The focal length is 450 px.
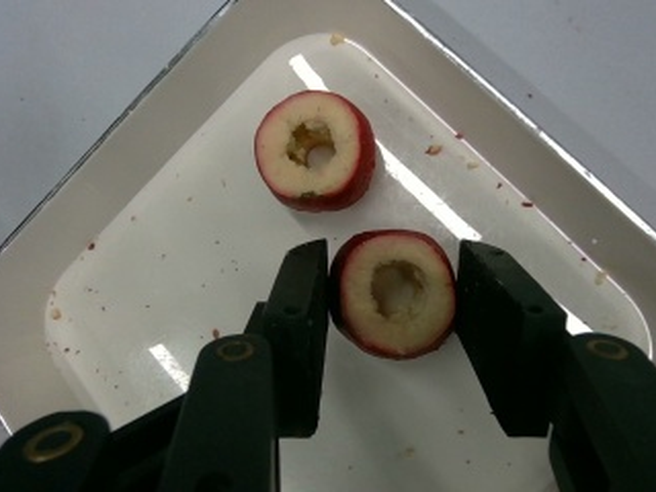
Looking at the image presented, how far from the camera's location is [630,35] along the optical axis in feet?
0.35

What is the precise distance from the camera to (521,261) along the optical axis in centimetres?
10.8

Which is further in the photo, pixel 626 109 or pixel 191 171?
pixel 191 171

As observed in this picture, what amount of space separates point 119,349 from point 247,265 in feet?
0.16

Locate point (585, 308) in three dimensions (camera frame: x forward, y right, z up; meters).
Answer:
(0.104, 0.062, -0.015)

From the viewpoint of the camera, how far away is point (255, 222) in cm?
12.8

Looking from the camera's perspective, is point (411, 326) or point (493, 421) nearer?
point (411, 326)

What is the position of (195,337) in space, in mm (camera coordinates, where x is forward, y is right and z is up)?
(130, -38, -26)

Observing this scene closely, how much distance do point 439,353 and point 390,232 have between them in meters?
0.04

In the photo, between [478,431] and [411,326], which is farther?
[478,431]

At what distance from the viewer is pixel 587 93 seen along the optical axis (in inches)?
4.32

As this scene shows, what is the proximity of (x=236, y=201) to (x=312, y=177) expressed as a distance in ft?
0.11

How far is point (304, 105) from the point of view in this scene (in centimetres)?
10.8

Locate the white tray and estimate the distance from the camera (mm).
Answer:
(46, 255), 139 mm

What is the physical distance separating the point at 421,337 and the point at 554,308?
0.02 metres

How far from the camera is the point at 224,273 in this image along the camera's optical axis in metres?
0.13

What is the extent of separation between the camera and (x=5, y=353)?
0.14 metres

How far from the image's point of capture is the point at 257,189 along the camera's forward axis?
129 mm
